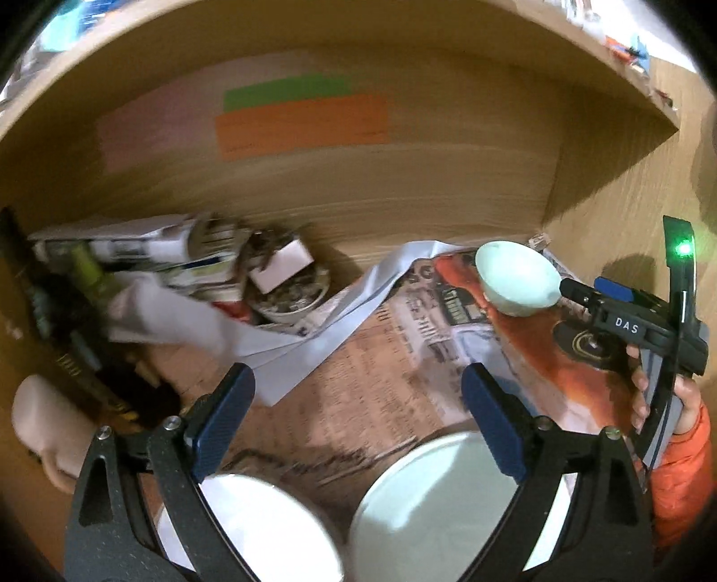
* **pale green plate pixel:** (429,506)
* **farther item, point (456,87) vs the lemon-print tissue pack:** lemon-print tissue pack not found
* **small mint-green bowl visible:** yes
